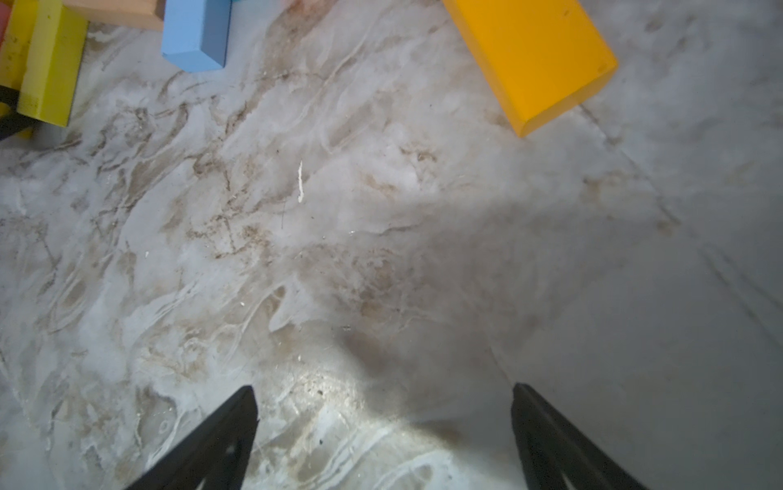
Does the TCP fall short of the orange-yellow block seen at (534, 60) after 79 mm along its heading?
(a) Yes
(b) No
(b)
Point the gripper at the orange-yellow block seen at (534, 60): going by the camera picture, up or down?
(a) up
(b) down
(a)
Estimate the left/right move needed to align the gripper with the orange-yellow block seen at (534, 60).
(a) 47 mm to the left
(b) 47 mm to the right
(b)
